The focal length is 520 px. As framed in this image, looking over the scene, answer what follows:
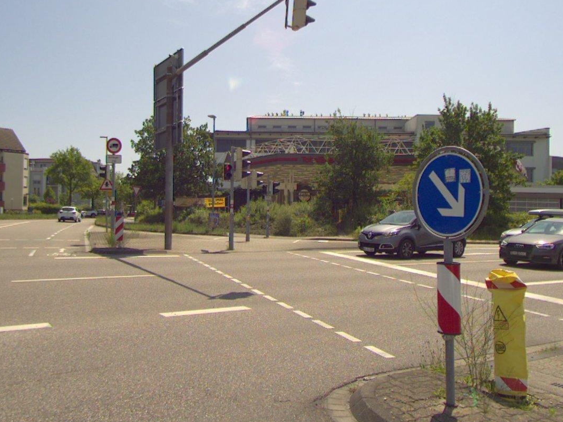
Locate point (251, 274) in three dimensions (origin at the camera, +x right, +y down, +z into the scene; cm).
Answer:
(-67, 131, 1115)

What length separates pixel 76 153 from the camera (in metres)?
75.1

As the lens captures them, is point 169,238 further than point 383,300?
Yes

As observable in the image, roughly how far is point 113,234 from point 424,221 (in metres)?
13.5

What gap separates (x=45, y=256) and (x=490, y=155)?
106 feet

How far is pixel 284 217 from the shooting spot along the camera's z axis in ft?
107

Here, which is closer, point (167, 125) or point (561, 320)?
point (561, 320)

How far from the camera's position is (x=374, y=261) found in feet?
48.0

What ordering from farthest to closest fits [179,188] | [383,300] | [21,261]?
[179,188] > [21,261] > [383,300]

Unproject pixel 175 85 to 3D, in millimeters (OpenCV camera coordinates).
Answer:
(-3594, -4094, 17231)

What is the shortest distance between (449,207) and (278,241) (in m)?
16.4

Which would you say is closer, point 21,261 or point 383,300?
point 383,300

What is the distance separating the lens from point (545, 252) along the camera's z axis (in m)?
15.8

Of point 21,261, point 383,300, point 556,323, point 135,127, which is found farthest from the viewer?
point 135,127

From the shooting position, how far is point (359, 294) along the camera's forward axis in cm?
919

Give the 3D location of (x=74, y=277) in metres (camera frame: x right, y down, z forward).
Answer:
(-3.88, 1.21, 9.40)

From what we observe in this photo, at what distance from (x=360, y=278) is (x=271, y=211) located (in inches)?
956

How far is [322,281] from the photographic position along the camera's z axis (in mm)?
10468

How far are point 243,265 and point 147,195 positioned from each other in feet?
113

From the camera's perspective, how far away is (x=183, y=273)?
34.9 feet

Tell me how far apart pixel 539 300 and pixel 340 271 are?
13.3 feet

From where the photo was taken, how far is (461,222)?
13.1 feet

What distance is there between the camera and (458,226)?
4.07 m
